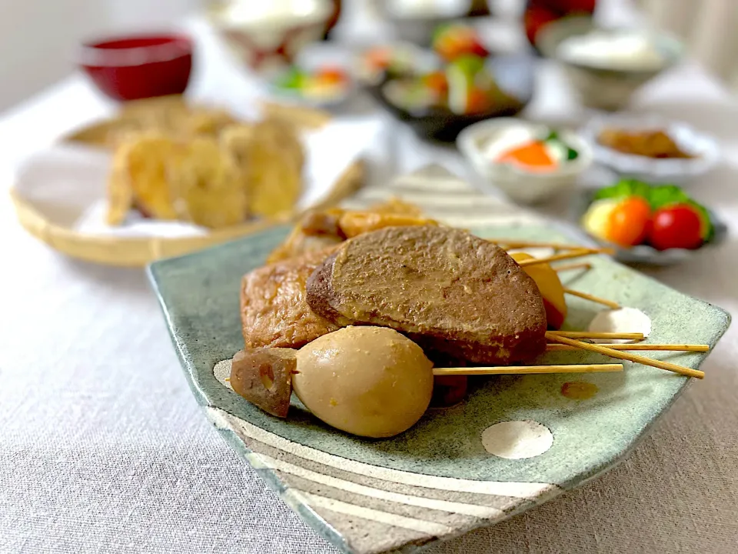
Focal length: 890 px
From this vantage point, how far off is the woven bamboo basket at <161, 244>?
Answer:
About 476 mm from the camera.
